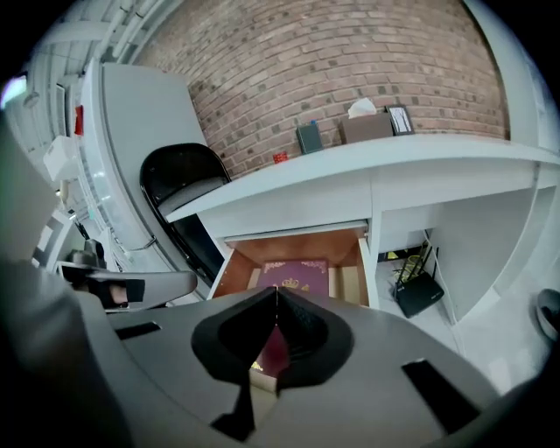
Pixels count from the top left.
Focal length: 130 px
### Pick the nearer of pixel (332,264) and pixel (344,122).
pixel (332,264)

### Say how far pixel (234,279) is from pixel (241,204). I need it in inches. Digits only.
7.6

### What distance is there between pixel (306,323) and pixel (332,281)? I need it in inches. Digits only.
9.0

